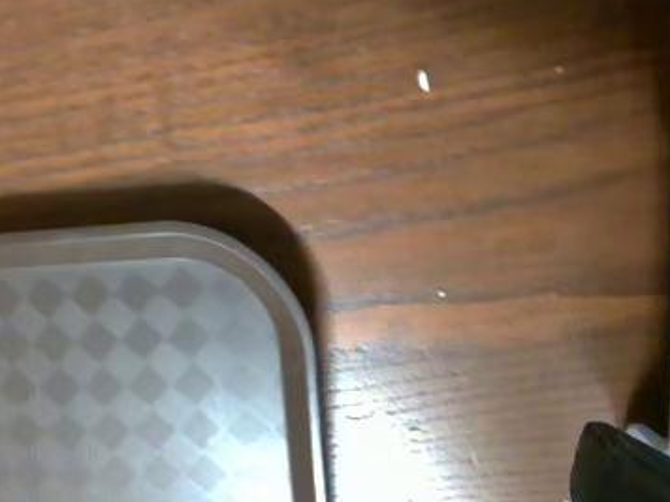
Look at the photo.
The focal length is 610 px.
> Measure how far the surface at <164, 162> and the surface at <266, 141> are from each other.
Somewhere around 36 mm.
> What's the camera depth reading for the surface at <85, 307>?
214 mm from the camera.
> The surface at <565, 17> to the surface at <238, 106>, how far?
The distance is about 104 mm.
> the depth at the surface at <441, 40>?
Maybe 196 mm.
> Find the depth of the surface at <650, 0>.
191 mm or so.
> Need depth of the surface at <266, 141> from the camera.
Roughly 204 mm from the viewpoint.
